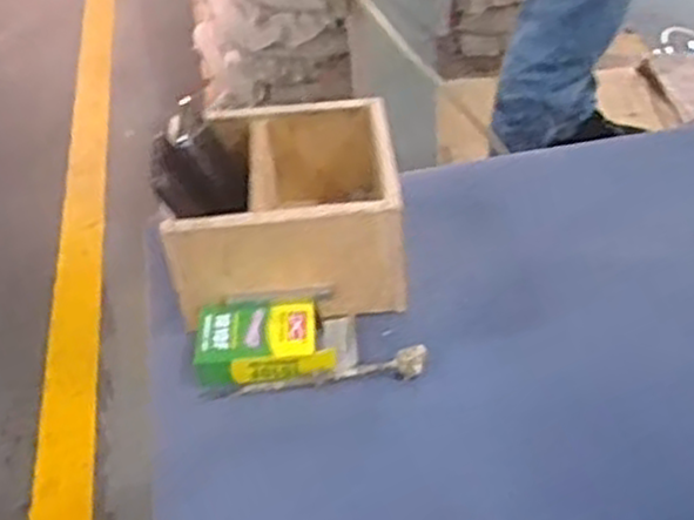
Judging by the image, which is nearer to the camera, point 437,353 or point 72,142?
point 437,353

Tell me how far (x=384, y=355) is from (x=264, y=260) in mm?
142

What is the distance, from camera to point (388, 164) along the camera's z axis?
0.843 m

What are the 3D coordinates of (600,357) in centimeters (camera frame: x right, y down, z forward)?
(24.8, 9.5, 86.5)

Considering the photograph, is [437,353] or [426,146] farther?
[426,146]

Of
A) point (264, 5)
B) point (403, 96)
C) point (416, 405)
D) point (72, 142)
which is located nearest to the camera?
point (416, 405)

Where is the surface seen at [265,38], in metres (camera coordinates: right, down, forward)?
(-0.200, -0.549, 2.222)

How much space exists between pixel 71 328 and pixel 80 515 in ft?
1.614

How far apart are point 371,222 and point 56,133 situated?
76.60 inches

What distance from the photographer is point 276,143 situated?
94.0 centimetres

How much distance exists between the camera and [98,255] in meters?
2.154

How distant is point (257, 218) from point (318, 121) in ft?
0.624

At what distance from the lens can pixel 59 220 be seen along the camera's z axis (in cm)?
236.6

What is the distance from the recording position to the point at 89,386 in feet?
6.082

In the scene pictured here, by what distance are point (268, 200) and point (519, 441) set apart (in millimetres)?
344

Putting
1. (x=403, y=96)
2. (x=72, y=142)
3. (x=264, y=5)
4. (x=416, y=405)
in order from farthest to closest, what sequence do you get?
(x=72, y=142) → (x=264, y=5) → (x=403, y=96) → (x=416, y=405)

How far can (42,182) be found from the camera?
2432 millimetres

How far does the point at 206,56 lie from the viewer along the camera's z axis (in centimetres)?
251.6

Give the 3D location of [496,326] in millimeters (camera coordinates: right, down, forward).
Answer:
(144, 65, 857)

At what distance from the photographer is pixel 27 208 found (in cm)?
238.7

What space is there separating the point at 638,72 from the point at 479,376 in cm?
148.6

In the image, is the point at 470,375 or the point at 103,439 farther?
the point at 103,439

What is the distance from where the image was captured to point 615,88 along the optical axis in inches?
78.90
